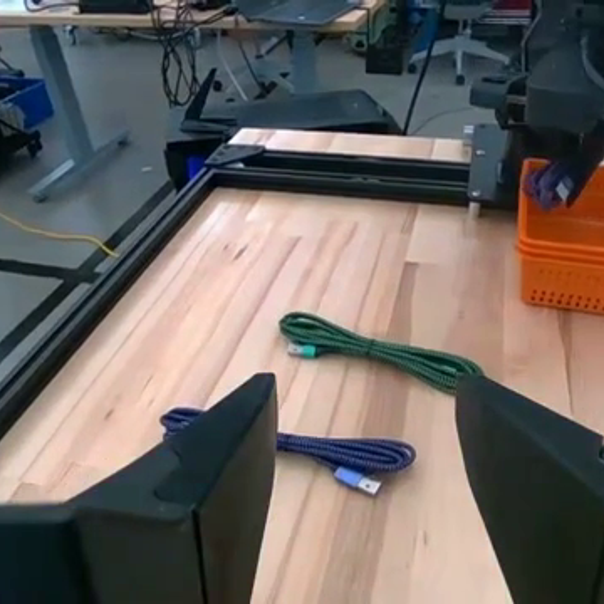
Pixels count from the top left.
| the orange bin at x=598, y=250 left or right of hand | right |
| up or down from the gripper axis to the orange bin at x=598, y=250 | down |
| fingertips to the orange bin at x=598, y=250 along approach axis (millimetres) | 311 |
